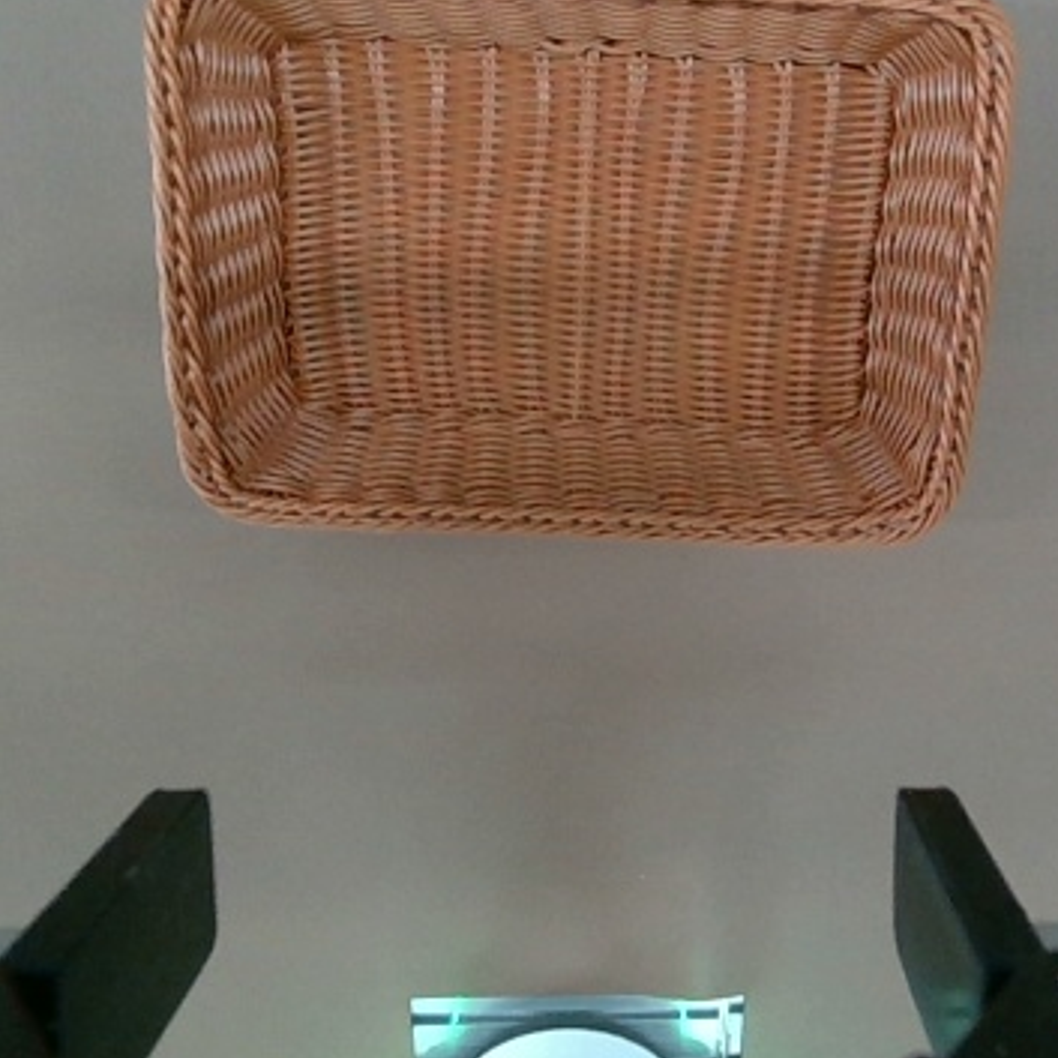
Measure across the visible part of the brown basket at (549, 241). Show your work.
True span ~ 34.0 cm
Edge pixels: (161, 225), (994, 256)
Span in the image = sqrt((994 - 161)**2 + (256 - 225)**2) = 834 px
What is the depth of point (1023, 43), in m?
0.520
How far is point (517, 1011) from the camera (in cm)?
66.3
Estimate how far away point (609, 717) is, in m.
0.610
